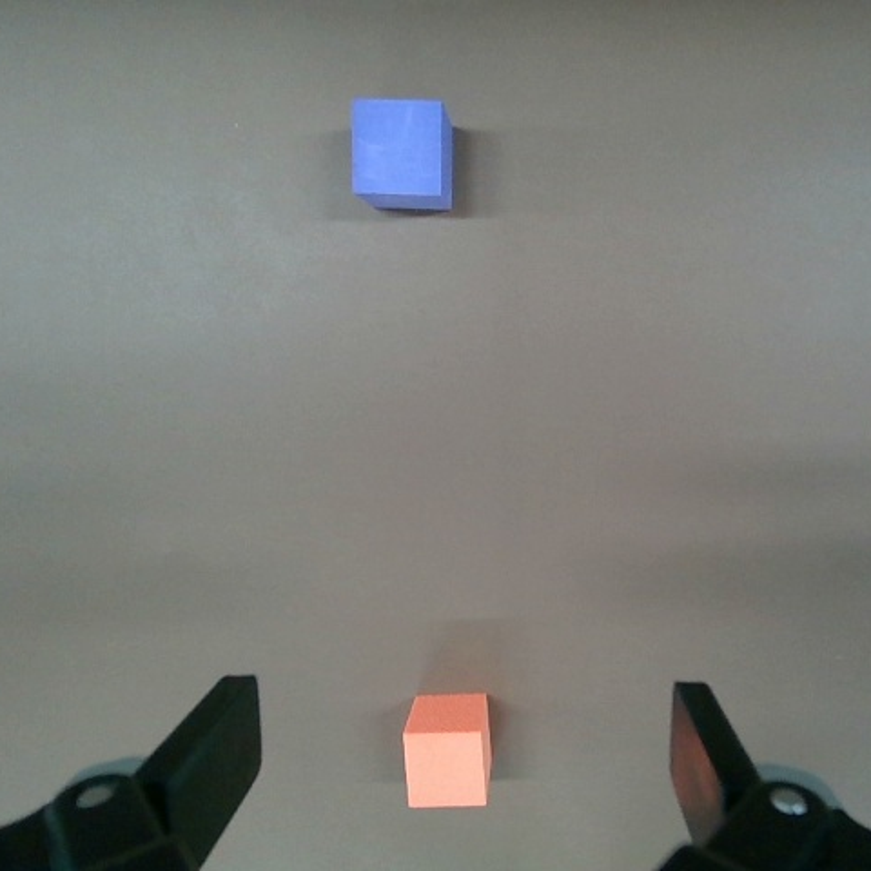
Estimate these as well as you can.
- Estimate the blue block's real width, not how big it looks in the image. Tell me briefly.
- 6.4cm or so.
